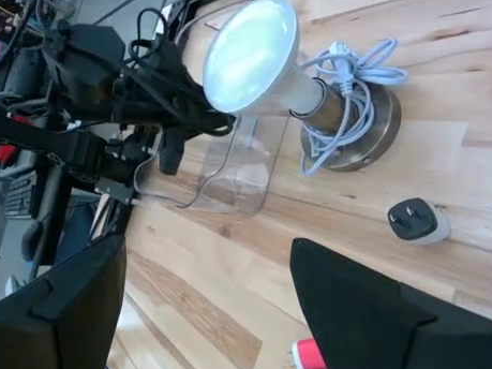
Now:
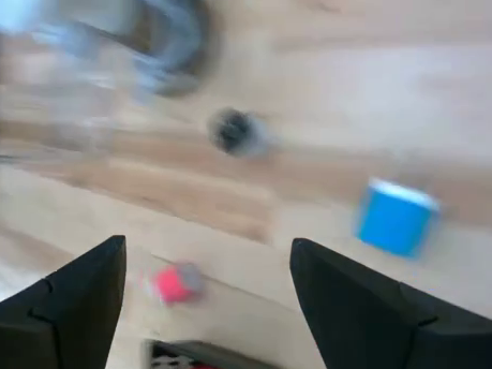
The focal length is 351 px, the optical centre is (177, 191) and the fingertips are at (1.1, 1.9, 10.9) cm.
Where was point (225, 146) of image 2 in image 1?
[395, 228]
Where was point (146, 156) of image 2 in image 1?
[301, 221]
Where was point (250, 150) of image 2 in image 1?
[423, 237]
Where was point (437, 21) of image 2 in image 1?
out of view
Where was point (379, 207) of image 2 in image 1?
out of view
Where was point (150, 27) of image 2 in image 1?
[335, 110]
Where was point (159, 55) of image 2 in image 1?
[337, 134]
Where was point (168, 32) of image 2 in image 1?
[350, 116]
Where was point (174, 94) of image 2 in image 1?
[341, 170]
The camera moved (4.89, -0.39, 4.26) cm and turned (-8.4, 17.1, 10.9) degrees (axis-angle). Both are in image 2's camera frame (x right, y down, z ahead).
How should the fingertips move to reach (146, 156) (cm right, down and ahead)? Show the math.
In image 1: (301, 221)
Lens distortion: small
With the camera's turn undone = (301, 221) rotated by (8.4, -17.1, -10.9) degrees = (190, 156)
Parallax in x = 190 - 146 = 44 px
Pixels from centre = 190 - 177 = 13 px
Depth = (focal length * move right - pixels from centre * move ahead) / parallax = (351 * 4.89 - 13 * 4.26) / 44 = (1716.39 - 55.38) / 44 = 1661.01 / 44 = 37.8 cm
Right of the camera = (x - centre x) * depth / focal length = (146 - 177) * 37.8 / 351 = -3.3 cm
Down from the camera = (y - centre y) * depth / focal length = (156 - 191) * 37.8 / 351 = -3.8 cm
Offset = (right, down, depth) - fingertips = (-3.3, -3.8, 37.8) - (1.1, 1.9, 10.9) = (-4.4, -5.7, 26.9) cm
Between the fingers? no
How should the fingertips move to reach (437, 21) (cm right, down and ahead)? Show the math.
In image 1: out of view, so can't triangulate
Depth by eye ≈ 21.9 cm
Right of the camera ≈ 16.5 cm
Down from the camera ≈ -10.7 cm
Offset = (right, down, depth) - fingertips = (16.5, -10.7, 21.9) - (1.1, 1.9, 10.9) = (15.4, -12.6, 11.0) cm
Between the fingers? no
